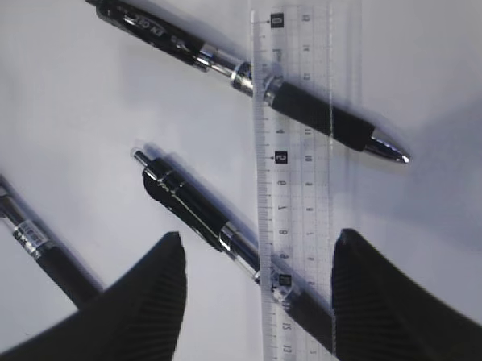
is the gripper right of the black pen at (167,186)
yes
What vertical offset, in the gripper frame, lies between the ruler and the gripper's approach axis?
5.3 cm up
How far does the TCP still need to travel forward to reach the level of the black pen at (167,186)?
5.2 cm
